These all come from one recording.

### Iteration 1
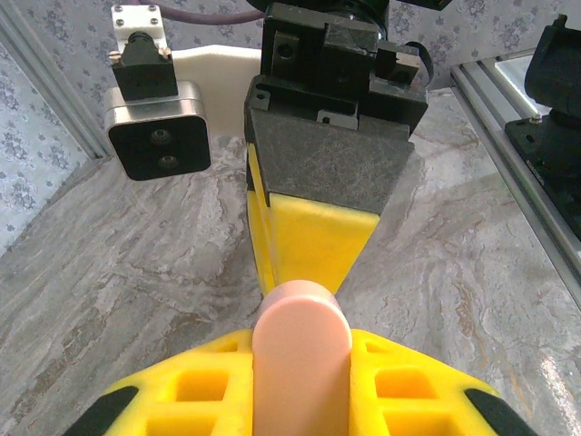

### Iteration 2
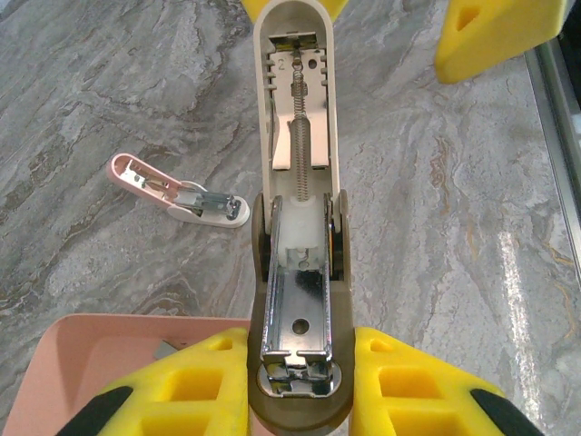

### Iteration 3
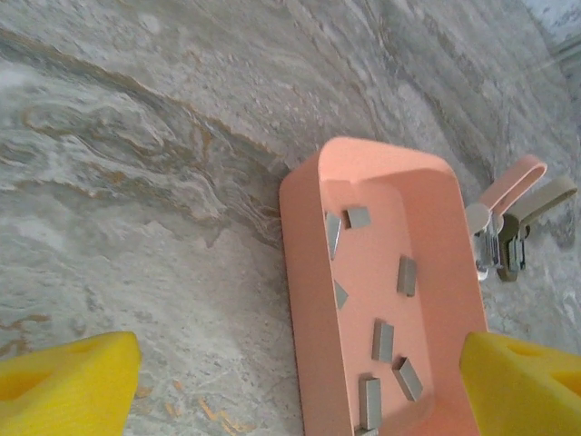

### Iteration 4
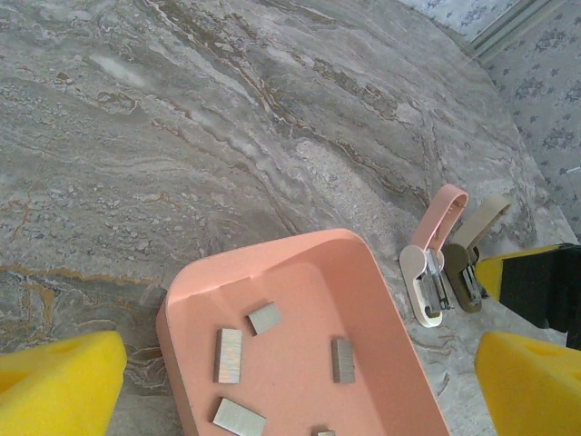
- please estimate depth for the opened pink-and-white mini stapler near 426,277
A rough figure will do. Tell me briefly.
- 11 in from the camera.
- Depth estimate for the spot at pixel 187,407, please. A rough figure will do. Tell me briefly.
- Around 5 in.
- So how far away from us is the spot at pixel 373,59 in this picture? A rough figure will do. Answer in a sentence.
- It's roughly 17 in from the lens.
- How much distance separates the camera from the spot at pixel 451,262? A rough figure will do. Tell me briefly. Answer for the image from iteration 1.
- 13 in or so.
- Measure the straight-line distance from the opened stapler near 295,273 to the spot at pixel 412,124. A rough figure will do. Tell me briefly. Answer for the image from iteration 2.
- Roughly 11 in.
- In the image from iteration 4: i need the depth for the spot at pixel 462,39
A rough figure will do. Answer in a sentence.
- It's 27 in away.
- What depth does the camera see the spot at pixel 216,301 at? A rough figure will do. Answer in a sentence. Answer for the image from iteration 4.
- The camera is 8 in from the spot at pixel 216,301.
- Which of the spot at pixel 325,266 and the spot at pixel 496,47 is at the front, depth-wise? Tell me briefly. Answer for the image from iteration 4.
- Looks like the spot at pixel 325,266.
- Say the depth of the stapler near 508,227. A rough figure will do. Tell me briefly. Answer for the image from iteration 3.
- 14 in.
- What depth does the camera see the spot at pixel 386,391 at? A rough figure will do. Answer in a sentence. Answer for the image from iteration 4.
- It's 9 in away.
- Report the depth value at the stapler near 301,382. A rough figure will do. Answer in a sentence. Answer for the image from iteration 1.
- The camera is 3 in from the stapler near 301,382.
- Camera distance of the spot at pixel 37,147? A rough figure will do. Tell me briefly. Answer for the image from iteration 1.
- About 25 in from the camera.
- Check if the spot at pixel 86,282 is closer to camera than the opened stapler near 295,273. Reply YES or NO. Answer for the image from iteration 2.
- NO
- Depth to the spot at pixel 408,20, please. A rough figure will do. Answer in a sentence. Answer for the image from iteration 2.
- I'd estimate 15 in.
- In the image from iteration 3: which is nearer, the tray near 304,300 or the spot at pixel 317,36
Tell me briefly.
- The tray near 304,300, by the look of it.
